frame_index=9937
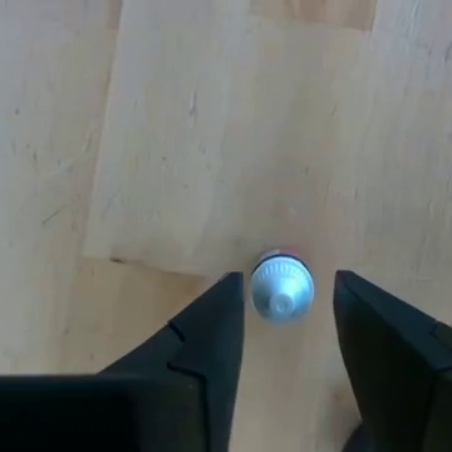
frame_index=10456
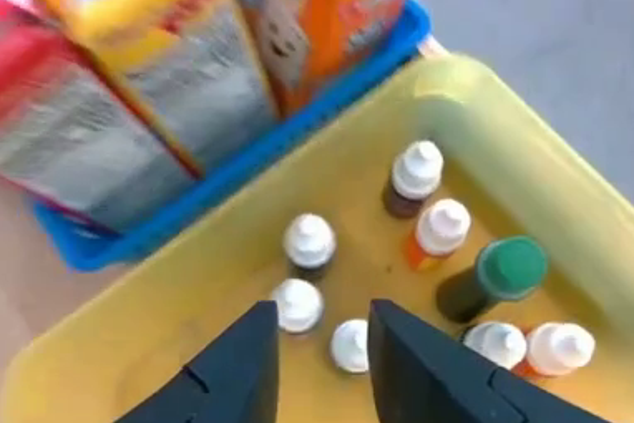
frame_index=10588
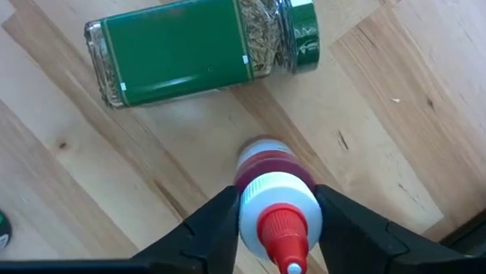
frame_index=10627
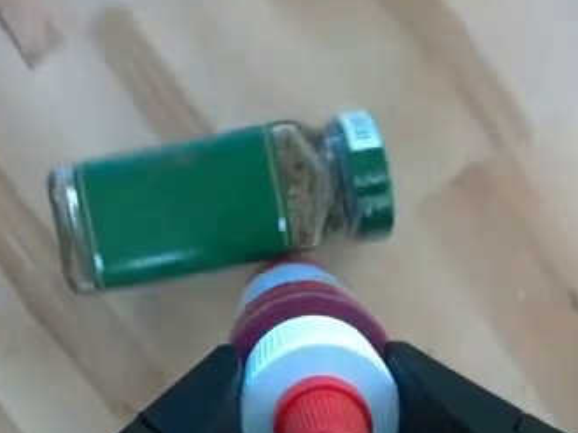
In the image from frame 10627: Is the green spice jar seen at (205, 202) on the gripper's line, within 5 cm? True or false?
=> true
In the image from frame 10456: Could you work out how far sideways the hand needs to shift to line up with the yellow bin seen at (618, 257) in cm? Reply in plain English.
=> Roughly 10 cm to the right for the yellow bin seen at (618, 257).
